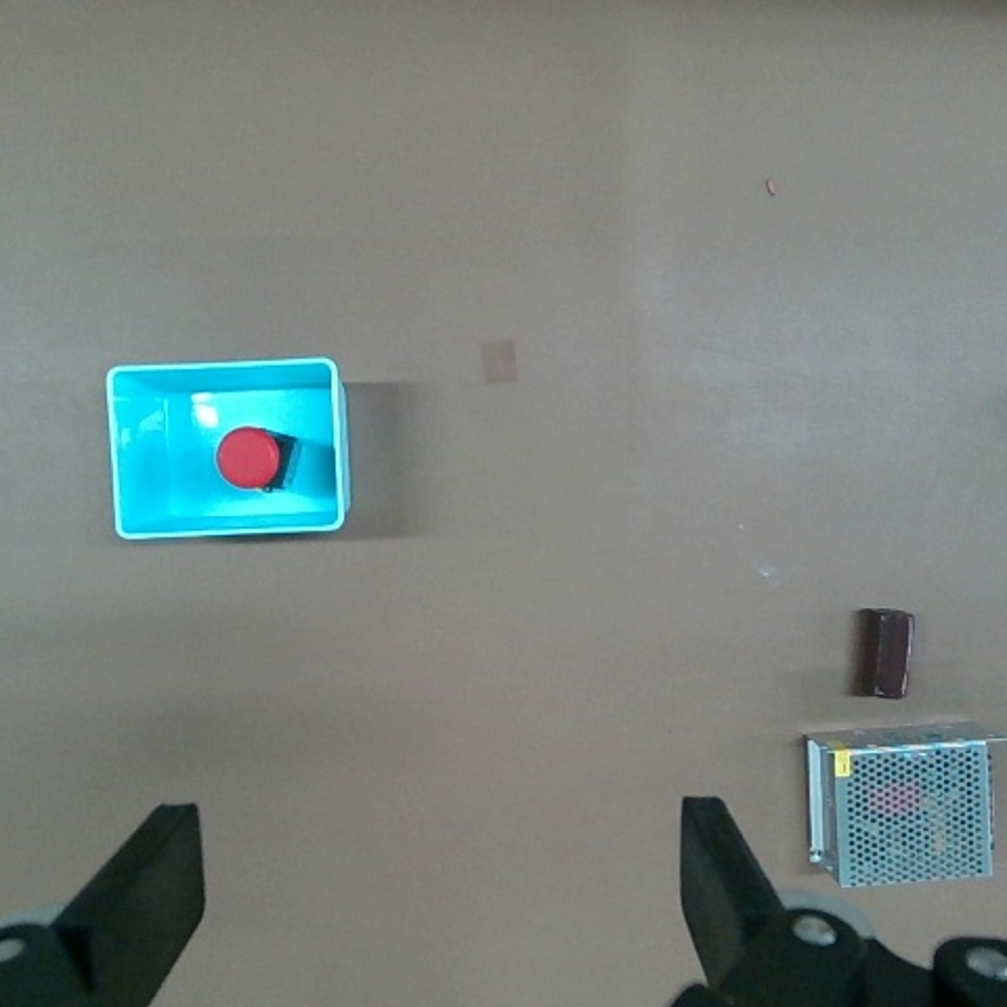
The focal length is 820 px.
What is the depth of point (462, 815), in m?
0.593
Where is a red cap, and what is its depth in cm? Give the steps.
Position in the image: (250, 452)
Opposite edges: (217, 457), (280, 457)
Apparent size = 280 - 217 = 63 px
Real size: about 3.9 cm
Depth = focal length * real size / apparent size = 820 * 3.9 / 63 = 50.8 cm
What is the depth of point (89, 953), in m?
0.111
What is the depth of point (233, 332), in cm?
57.3
